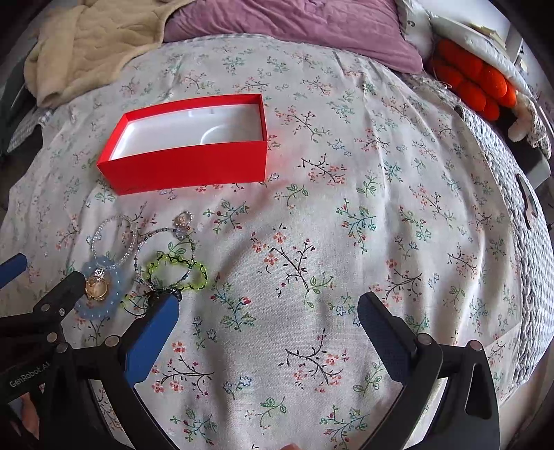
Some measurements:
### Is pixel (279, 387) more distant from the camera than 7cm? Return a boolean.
true

